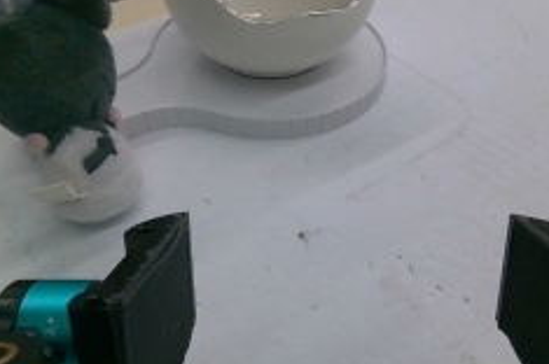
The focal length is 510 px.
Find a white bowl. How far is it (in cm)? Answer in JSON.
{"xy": [269, 1], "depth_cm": 35.0}
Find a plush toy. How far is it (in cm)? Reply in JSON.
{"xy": [22, 40], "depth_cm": 21.2}
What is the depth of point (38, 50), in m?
0.213
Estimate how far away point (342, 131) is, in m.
0.323
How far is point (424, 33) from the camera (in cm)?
40.5
